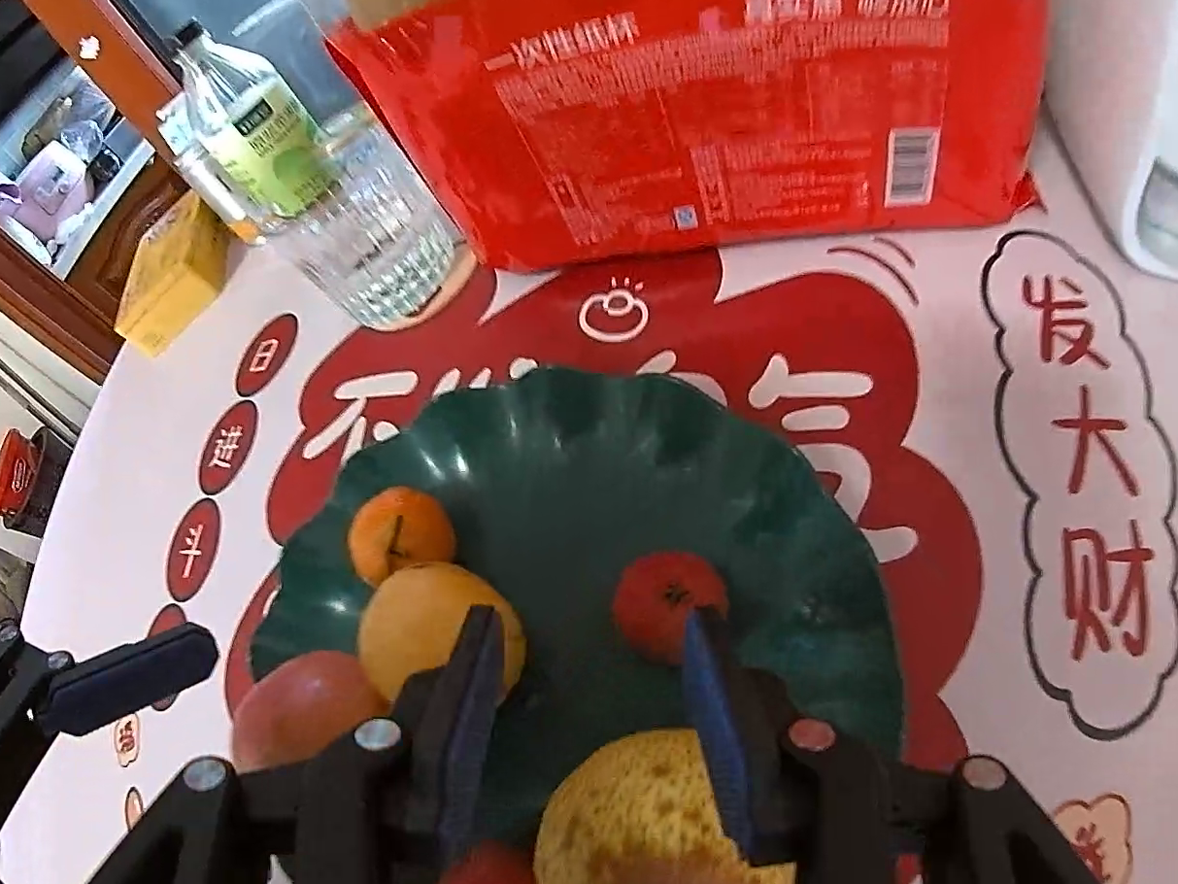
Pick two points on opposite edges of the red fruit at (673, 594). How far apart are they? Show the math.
Actual size ≈ 3.4 cm
Edges: (628, 641), (706, 561)
Size in the image = √((706 − 628)² + (641 − 561)²) = 112 px
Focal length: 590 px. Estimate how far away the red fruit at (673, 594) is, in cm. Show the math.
Depth = focal length × actual size ÷ size in the image = 590 × 3.4 ÷ 112 = 17.9 cm
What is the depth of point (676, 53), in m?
0.165
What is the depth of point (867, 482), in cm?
19.6
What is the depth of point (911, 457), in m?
0.194
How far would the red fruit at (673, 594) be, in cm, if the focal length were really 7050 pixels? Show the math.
Depth = focal length × actual size ÷ size in the image = 7050 × 3.4 ÷ 112 = 214.0 cm
